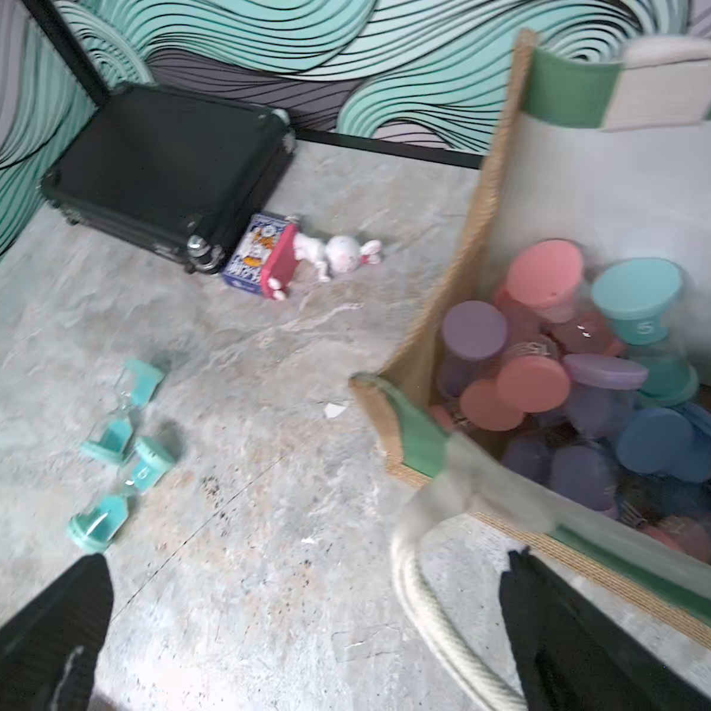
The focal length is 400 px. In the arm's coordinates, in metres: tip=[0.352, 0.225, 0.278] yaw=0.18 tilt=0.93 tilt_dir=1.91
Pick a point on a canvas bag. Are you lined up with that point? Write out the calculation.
Canvas bag: pixel (707, 234)
Where the gripper would land if it went straight down: (367, 565)
Offset right in the picture ≈ 0.192 m
Offset up in the picture ≈ 0.146 m
Picture right, in the arm's axes = (cos(yaw), sin(yaw)) = (cos(0.18), sin(0.18)) = (0.984, 0.179)
Picture up, in the arm's axes = (-sin(yaw), cos(yaw)) = (-0.179, 0.984)
Move = offset right × picture right + offset up × picture up = 0.192 × (0.984, 0.179) + 0.146 × (-0.179, 0.984) = (0.163, 0.178) m
Target = tip + move = (0.352, 0.225) + (0.163, 0.178) = (0.515, 0.403) m
Length of the move = √(0.163² + 0.178²) = 0.241 m
Lined up (within 0.02 m)? 0.241 ≥ 0.02, so no
